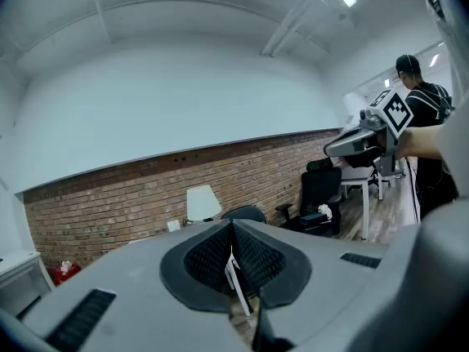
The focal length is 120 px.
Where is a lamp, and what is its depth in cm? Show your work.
Pixel: (203, 202)
Edges: (187, 202), (218, 202)
Size in pixels = 218 − 187 = 31 px
True size ≈ 18.3 cm
Depth = focal length × true size ÷ size in pixels = 120 × 18.3 ÷ 31 = 70.8 cm
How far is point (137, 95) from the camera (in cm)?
89.7
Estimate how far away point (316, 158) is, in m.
1.722
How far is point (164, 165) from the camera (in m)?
1.032
